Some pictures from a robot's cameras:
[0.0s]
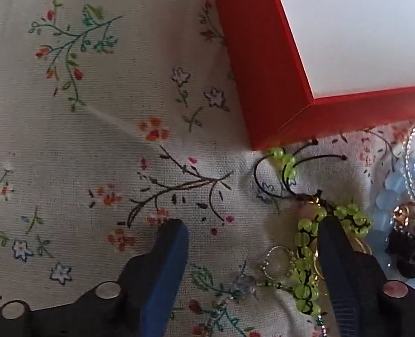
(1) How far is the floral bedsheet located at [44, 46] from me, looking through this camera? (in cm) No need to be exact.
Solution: 13 centimeters
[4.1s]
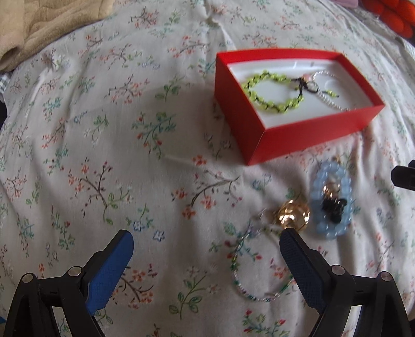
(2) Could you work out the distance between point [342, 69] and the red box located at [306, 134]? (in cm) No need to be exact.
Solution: 15 centimeters
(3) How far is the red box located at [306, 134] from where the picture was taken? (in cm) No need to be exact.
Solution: 14 centimeters
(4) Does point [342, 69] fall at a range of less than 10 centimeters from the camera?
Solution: Nope
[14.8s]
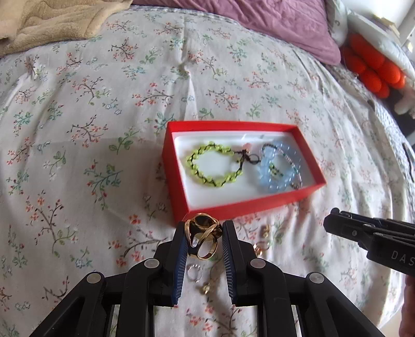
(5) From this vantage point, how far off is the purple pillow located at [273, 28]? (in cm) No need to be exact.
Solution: 47 centimeters
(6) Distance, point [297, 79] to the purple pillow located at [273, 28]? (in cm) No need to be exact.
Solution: 27 centimeters
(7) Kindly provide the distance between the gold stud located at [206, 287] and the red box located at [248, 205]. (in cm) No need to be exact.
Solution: 10 centimeters
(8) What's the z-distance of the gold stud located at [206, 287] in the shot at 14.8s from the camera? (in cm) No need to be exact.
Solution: 17 centimeters
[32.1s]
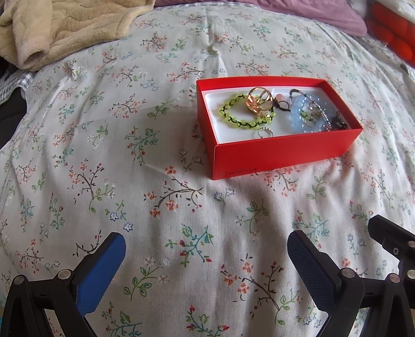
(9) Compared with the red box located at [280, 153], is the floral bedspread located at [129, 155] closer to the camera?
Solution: Nope
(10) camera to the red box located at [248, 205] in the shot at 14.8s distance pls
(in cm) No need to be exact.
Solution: 18 centimeters
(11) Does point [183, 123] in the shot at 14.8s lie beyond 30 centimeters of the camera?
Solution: Nope
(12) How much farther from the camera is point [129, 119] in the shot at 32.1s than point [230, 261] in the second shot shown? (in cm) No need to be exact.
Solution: 9 centimeters
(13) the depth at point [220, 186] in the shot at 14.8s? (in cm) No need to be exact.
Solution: 19 centimeters
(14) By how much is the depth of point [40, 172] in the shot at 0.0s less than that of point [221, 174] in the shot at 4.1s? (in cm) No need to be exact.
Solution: 4 centimeters
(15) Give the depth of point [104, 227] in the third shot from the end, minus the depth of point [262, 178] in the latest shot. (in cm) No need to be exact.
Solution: -5 centimeters
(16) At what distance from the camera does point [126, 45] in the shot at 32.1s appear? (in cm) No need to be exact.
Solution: 33 centimeters
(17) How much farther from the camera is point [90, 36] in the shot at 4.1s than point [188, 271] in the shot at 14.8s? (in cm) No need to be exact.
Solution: 8 centimeters
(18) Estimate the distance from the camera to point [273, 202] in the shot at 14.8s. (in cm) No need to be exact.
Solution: 20 centimeters
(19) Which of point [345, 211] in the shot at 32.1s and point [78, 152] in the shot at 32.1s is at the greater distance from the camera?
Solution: Point [78, 152] in the shot at 32.1s
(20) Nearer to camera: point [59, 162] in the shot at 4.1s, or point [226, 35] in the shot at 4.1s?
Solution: Point [59, 162] in the shot at 4.1s
